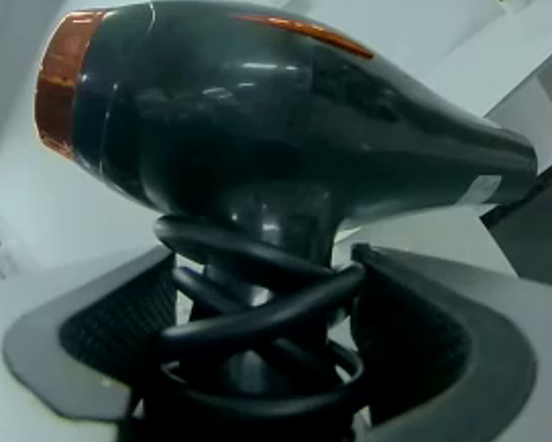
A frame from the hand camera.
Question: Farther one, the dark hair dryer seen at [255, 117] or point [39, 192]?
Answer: point [39, 192]

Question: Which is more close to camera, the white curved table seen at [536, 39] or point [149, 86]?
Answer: point [149, 86]

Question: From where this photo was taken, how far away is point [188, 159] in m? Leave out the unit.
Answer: 0.090

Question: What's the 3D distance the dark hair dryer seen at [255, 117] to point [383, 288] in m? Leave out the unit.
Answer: 0.064

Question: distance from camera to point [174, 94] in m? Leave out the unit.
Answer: 0.079

